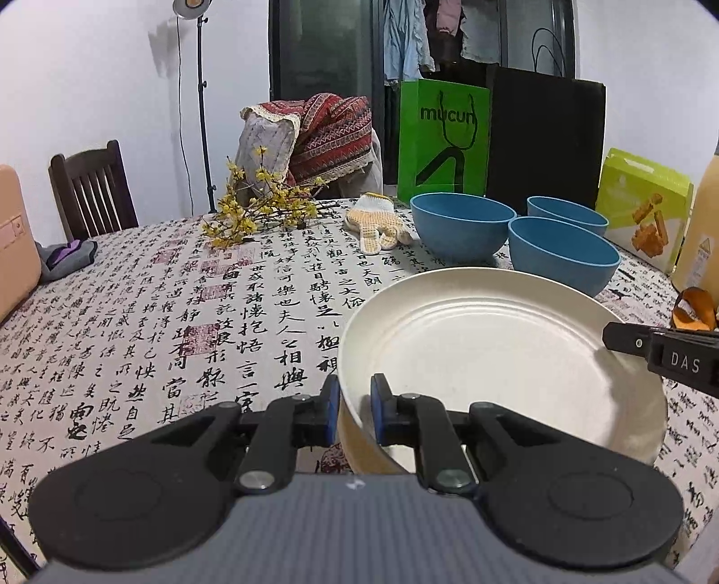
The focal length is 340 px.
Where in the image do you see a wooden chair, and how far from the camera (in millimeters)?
[92,193], 773 millimeters

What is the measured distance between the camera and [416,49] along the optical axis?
6.898 feet

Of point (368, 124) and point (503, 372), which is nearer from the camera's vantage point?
point (503, 372)

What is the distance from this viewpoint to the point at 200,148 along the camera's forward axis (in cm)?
151.8

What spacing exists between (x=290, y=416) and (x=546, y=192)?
732 millimetres

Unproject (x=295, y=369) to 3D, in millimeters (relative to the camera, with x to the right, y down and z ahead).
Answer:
(-50, 58, 269)

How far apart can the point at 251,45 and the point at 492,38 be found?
85.58 inches

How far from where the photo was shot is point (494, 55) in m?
2.266

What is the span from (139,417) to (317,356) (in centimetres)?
16.2

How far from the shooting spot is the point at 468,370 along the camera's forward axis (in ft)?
0.654

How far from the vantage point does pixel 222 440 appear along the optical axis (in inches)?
2.88

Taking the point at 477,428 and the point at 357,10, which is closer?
the point at 477,428

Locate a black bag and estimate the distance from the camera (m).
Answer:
(546, 144), 0.568 m

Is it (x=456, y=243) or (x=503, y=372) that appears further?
(x=456, y=243)

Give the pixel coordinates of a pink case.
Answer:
(14, 243)

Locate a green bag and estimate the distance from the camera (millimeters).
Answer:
(443, 139), 605 millimeters

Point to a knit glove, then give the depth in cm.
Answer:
(375,223), 53.1 cm

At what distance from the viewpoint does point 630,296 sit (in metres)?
0.364

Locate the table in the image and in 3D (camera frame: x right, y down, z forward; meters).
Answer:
[157,315], at (-0.228, 0.018, 0.338)

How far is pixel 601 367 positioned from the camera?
183 mm

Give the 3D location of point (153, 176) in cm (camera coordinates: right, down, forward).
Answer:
(-100.4, -60.9, 136.5)

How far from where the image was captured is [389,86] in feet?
7.583

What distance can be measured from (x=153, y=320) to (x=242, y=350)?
0.438ft
